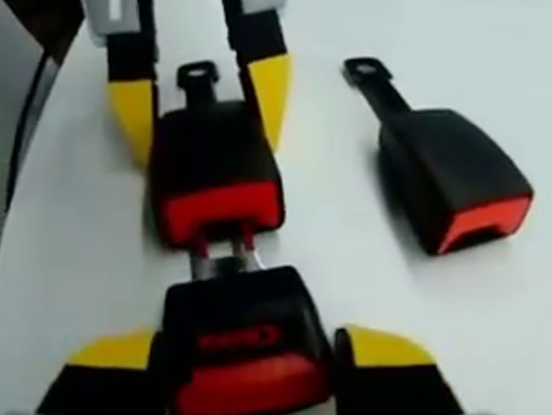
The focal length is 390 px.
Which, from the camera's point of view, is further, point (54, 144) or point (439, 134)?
point (54, 144)

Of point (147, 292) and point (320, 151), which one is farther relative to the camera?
point (320, 151)

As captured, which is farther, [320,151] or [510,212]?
[320,151]

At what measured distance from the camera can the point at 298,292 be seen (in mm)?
124

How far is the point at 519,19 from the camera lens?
34.4 centimetres

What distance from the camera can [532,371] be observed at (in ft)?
0.382

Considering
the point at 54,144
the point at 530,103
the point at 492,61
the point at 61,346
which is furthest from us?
the point at 492,61

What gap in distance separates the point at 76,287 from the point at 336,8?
1.050 feet

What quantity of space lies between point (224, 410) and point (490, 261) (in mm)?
123

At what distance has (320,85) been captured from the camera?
236mm

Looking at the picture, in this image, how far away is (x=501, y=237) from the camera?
0.494 feet

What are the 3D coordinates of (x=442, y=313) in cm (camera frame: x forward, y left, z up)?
(13.7, -6.5, -4.2)

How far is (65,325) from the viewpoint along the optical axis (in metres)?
0.131

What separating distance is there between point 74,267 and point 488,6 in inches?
18.78

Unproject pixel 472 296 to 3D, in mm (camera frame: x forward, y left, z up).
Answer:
(140, -80, -38)

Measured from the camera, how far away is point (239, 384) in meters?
0.101

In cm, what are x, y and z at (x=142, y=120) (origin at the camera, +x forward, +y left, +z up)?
(16.4, 6.0, 3.9)

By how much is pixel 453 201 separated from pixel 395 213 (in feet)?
0.127

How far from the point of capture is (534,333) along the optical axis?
127 mm

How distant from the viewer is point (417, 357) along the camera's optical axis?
0.091 meters

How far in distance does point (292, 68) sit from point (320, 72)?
0.019 meters

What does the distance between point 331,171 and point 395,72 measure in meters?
0.113

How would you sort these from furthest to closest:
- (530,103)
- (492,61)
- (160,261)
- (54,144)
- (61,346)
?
(492,61)
(530,103)
(54,144)
(160,261)
(61,346)
